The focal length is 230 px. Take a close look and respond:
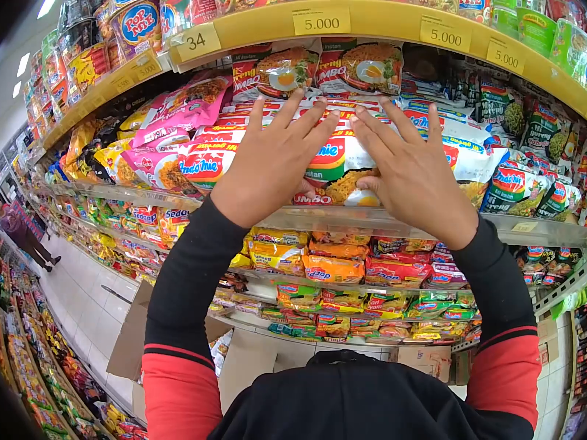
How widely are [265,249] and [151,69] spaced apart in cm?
39.2

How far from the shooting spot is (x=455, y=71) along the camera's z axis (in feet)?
0.884

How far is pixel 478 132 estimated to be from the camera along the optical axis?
20.9 cm

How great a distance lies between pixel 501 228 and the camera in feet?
0.790

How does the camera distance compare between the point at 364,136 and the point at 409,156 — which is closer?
the point at 409,156

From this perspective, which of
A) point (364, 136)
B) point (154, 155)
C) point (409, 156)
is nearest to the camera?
point (409, 156)

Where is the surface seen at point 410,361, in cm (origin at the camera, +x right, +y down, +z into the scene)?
(59.9, 75.4, 89.3)

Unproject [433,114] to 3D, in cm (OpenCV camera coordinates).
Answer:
(15.1, -11.6, 19.2)

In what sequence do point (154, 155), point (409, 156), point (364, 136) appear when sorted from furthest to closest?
1. point (154, 155)
2. point (364, 136)
3. point (409, 156)

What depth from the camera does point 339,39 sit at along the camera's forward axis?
25.2 centimetres

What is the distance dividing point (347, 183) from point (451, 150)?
13.0cm

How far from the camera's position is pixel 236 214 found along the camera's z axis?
0.613 ft

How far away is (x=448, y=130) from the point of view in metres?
0.224

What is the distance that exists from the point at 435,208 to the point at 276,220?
0.816ft

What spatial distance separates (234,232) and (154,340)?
183 millimetres

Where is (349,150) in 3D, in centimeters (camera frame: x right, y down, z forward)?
(5.8, -7.3, 22.3)

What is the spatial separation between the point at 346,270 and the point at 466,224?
278mm

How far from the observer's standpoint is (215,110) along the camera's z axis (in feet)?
0.956

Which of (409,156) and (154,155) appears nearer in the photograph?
(409,156)

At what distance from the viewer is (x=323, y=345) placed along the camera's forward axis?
126.4 centimetres

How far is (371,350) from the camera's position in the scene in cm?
118.3

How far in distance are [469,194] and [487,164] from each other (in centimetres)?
4.6
